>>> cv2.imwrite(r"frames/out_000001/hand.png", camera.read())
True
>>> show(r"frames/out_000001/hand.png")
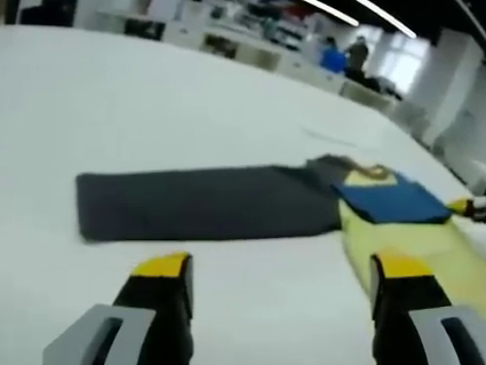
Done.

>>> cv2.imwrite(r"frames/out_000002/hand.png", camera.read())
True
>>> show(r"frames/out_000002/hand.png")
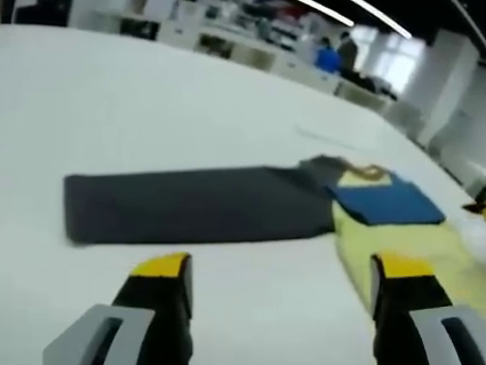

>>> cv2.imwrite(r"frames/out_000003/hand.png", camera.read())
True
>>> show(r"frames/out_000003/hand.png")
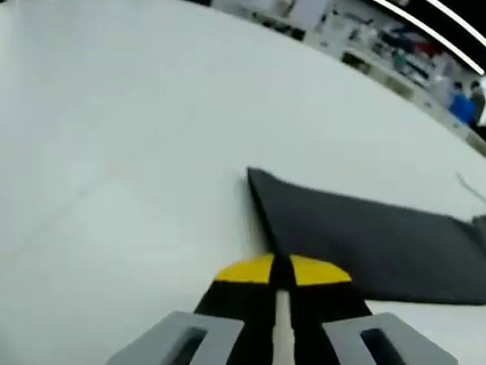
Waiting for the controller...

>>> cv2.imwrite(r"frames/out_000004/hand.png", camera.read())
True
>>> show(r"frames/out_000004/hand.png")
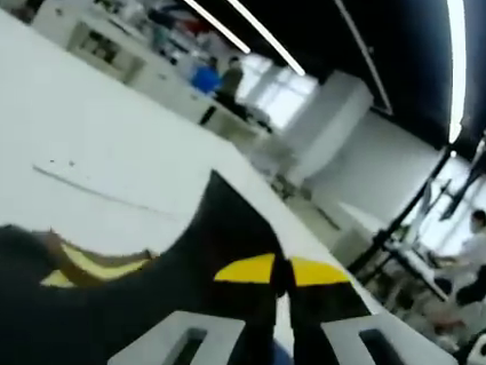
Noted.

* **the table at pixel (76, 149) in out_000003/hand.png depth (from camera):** 15.6 centimeters
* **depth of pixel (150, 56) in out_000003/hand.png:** 31.7 centimeters
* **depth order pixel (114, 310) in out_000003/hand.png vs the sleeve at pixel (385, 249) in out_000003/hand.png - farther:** The sleeve at pixel (385, 249) in out_000003/hand.png
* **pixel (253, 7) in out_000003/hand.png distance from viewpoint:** 188.6 centimeters
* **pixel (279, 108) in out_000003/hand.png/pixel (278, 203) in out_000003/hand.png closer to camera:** Pixel (278, 203) in out_000003/hand.png
